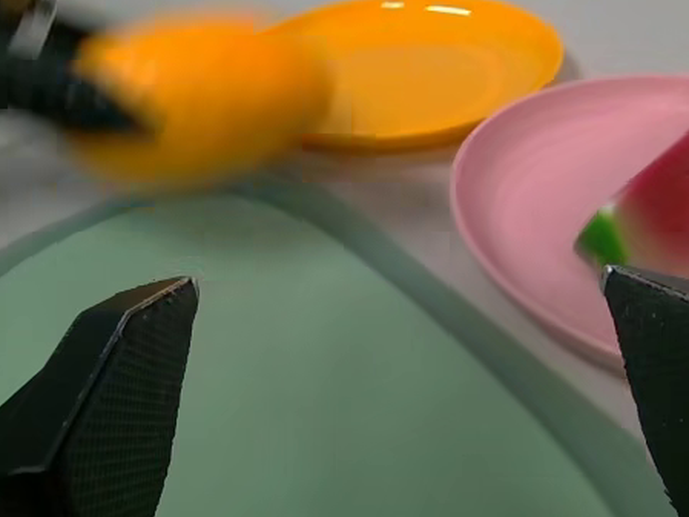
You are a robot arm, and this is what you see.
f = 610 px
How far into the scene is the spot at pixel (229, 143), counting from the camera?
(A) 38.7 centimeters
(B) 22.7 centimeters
B

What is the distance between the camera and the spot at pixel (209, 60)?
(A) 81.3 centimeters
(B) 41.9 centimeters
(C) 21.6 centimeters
C

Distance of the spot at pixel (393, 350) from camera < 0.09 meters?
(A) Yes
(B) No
B

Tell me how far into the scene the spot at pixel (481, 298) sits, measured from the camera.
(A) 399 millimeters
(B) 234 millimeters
B

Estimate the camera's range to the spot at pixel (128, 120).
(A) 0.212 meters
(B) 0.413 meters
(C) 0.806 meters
A

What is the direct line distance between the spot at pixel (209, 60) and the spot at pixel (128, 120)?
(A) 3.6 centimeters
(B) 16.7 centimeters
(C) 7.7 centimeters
A

